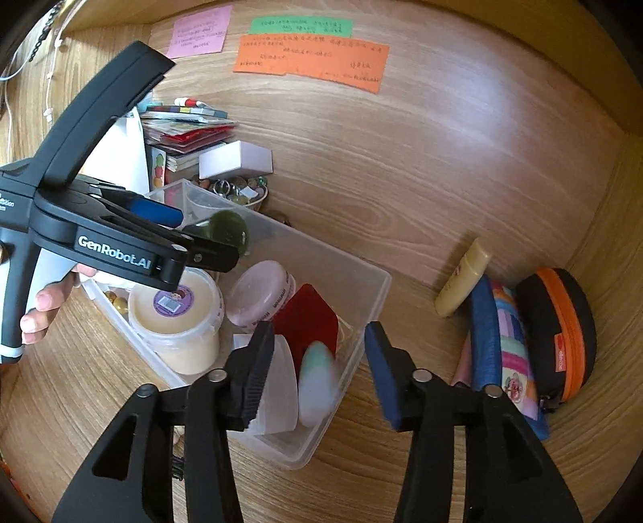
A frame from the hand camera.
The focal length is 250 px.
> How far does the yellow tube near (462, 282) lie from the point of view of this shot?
Close to 24.5 centimetres.
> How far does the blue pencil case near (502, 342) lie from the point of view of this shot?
Close to 17.4 centimetres.
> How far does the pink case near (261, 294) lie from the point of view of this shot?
Close to 17.6 centimetres.
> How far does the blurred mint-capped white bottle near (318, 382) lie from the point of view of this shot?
Close to 12.1 centimetres.
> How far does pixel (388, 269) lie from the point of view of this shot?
Close to 33.3 centimetres.
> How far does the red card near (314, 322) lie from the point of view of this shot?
Close to 18.0 centimetres.
